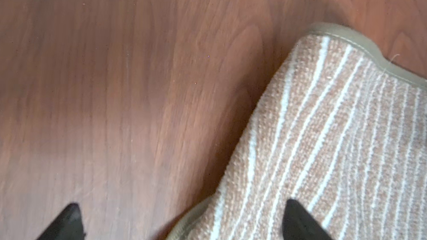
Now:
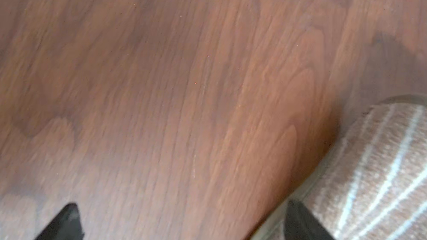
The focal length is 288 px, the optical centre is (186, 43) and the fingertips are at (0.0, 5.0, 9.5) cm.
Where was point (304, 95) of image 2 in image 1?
[251, 55]
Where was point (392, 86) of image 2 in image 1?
[365, 22]
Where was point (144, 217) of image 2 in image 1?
[87, 209]
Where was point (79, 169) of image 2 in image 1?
[7, 175]
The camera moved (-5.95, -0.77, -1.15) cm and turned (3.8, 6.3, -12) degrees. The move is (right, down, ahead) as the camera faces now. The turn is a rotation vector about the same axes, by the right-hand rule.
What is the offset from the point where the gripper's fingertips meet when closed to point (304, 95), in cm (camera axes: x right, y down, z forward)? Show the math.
Same point in image 1: (251, 55)
Lens distortion: small
With the camera's turn undone = (251, 55) rotated by (-3.8, -6.3, 12) degrees = (213, 84)
Parallax in x = 213 − 304 = -91 px
Pixels from centre = 213 − 186 = 27 px
Depth = (focal length × move right − pixels from centre × move ahead) ÷ parallax = (288 × (-5.95) − 27 × (-1.15)) ÷ (-91) = (-1713.6 − (-31.05)) ÷ (-91) = -1682.55 ÷ (-91) = 18.5 cm
Right of the camera ≈ 7.6 cm
Down from the camera ≈ 3.1 cm
From the fingertips = (right, down, depth) − fingertips = (7.6, 3.1, 18.5) − (0.0, 5.0, 9.5) = (7.6, -1.9, 9.0) cm
Between the fingers? no
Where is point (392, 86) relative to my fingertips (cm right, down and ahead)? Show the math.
Same point in image 1: (365, 22)
Lens distortion: small
With the camera's turn undone = (365, 22) rotated by (-3.8, -6.3, 12) degrees = (323, 74)
Parallax in x = 323 − 392 = -69 px
Pixels from centre = 323 − 186 = 137 px
Depth = (focal length × move right − pixels from centre × move ahead) ÷ parallax = (288 × (-5.95) − 137 × (-1.15)) ÷ (-69) = (-1713.6 − (-157.55)) ÷ (-69) = -1556.05 ÷ (-69) = 22.6 cm
Right of the camera ≈ 16.3 cm
Down from the camera ≈ 3.2 cm
From the fingertips = (right, down, depth) − fingertips = (16.3, 3.2, 22.6) − (0.0, 5.0, 9.5) = (16.3, -1.8, 13.1) cm
Between the fingers? no
